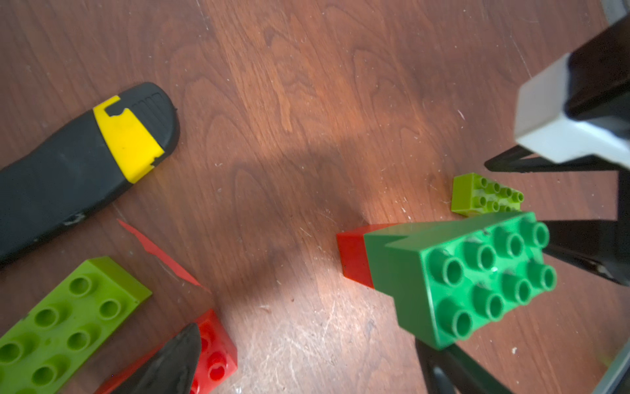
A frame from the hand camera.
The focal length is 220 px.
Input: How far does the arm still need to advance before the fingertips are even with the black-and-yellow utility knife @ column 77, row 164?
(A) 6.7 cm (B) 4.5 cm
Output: B
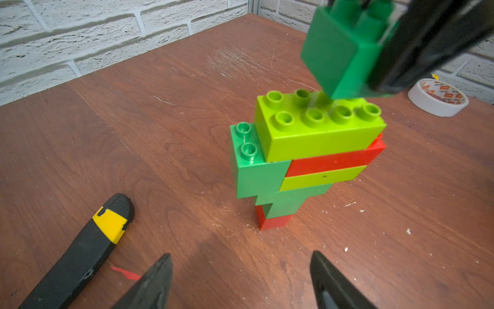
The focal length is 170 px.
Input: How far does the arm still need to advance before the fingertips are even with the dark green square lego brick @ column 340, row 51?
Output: 1.1 cm
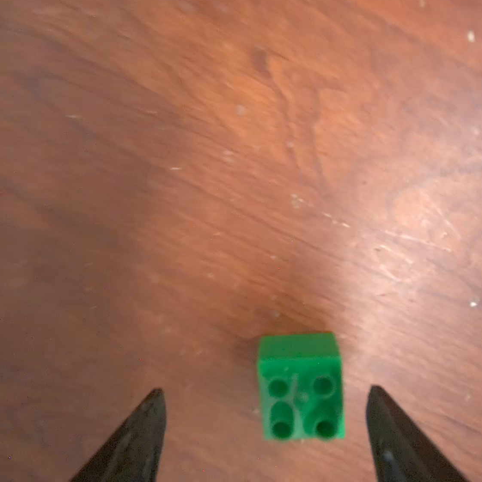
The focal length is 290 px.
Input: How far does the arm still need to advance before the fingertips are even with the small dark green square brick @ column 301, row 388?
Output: 0.8 cm
